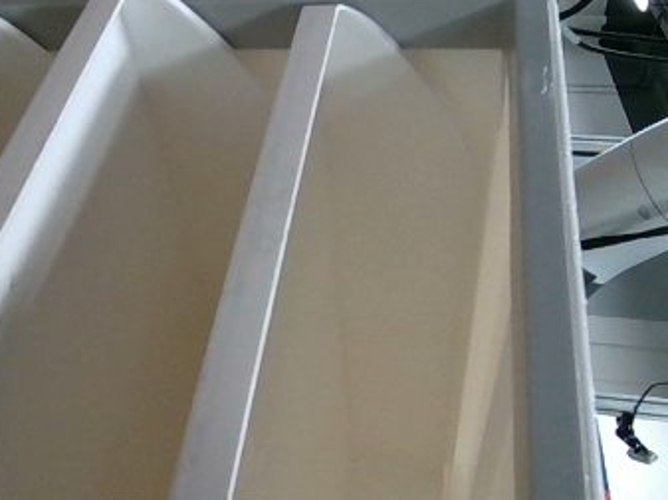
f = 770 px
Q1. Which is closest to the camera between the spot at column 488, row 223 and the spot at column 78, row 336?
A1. Going with the spot at column 78, row 336.

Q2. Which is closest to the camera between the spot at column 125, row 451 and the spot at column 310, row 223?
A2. Going with the spot at column 125, row 451.

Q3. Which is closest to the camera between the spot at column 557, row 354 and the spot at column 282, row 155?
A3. Going with the spot at column 557, row 354.

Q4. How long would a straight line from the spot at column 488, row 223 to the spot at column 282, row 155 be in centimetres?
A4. I get 11.3 cm.

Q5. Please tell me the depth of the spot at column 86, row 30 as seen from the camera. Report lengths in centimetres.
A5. The spot at column 86, row 30 sits about 22.9 cm away.

